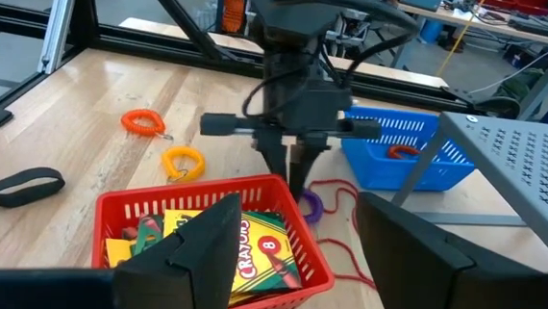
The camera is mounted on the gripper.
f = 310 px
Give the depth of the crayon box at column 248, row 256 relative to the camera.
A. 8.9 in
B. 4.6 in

A.

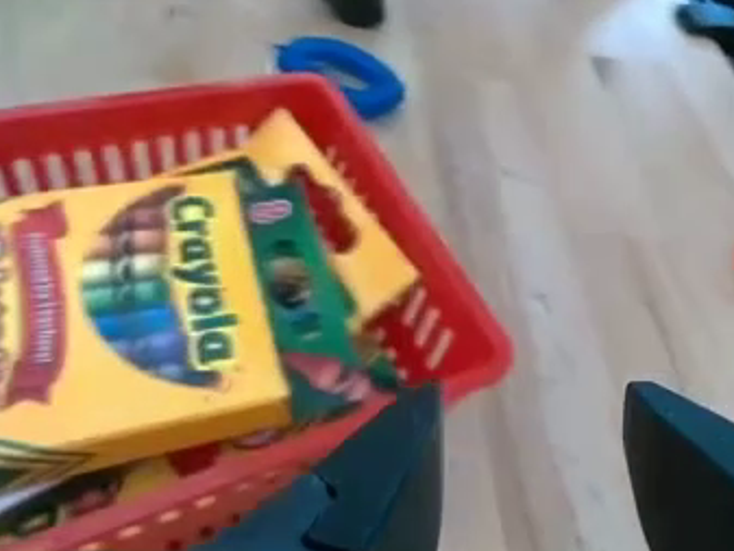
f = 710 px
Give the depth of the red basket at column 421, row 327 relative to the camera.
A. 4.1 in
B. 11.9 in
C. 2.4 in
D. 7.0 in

D.

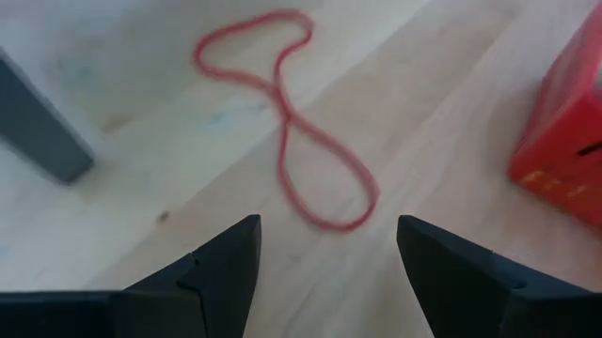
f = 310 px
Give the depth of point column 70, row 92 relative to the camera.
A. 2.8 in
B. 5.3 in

B.

